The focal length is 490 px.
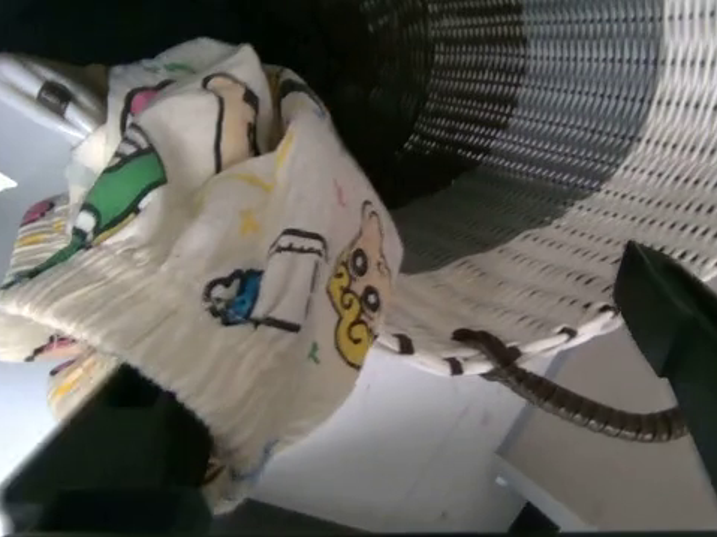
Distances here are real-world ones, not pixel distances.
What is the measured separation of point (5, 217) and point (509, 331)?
0.501m

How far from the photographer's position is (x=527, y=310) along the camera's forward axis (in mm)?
269

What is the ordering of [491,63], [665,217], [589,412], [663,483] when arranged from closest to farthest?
1. [589,412]
2. [665,217]
3. [491,63]
4. [663,483]

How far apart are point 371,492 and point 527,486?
0.989 ft

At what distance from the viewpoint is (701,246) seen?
30.7 cm

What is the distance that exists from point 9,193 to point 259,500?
52.6 centimetres

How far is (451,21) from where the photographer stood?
540mm

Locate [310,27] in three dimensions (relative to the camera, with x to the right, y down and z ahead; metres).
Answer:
(-0.052, -0.266, 0.536)

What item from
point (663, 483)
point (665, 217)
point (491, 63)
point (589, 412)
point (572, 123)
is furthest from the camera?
point (663, 483)

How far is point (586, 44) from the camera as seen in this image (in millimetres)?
451

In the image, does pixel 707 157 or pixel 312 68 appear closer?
pixel 707 157

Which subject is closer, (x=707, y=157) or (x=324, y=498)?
(x=707, y=157)

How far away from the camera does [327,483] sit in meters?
0.794

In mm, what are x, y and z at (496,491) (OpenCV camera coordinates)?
(300, 487, 1021)

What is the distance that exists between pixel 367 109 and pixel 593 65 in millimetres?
260

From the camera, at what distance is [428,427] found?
2.841 feet

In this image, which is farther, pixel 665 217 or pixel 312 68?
pixel 312 68

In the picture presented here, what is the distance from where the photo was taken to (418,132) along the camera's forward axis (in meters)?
0.600

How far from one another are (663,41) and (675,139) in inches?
3.39

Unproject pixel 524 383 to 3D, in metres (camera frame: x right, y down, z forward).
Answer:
(0.073, 0.051, 0.207)

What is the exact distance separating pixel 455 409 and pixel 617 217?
0.601 metres

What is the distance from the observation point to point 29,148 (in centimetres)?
49.1

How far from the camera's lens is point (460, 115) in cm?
57.0
